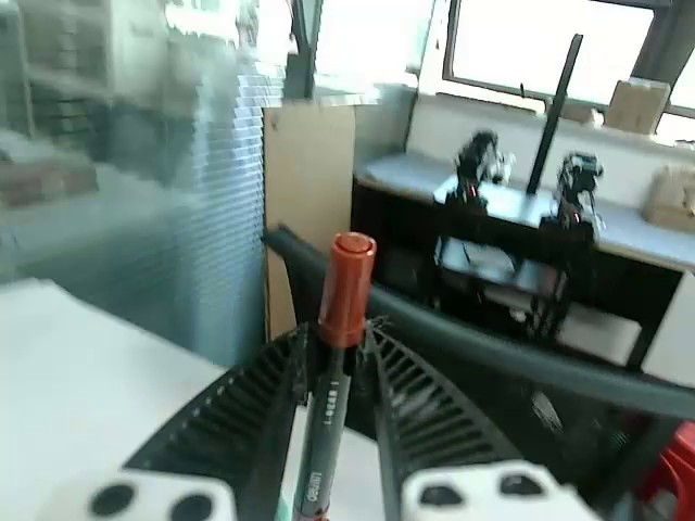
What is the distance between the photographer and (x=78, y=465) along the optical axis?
0.49 metres

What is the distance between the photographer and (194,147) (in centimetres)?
99.0

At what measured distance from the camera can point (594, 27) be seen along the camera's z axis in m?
1.71

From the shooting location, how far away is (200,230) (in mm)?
1059

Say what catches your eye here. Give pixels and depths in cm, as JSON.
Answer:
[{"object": "pen", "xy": [349, 277], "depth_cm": 11.8}]

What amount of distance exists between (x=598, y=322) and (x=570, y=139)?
67.5 cm

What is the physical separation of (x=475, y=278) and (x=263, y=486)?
118.2cm

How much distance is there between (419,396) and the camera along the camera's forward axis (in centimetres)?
10.3

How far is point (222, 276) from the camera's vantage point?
3.761ft

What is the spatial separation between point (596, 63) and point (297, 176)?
128.1 cm

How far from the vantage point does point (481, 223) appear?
1283mm

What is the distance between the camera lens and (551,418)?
50.6 cm

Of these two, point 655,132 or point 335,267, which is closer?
point 335,267

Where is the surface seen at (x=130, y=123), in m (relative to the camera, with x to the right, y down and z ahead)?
(-0.402, -0.242, 0.864)

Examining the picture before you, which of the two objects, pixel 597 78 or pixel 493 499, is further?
pixel 597 78

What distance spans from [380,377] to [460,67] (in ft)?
6.70

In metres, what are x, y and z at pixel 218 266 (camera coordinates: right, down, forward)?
(-0.326, 0.013, 1.132)

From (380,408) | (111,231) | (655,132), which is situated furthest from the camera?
(655,132)
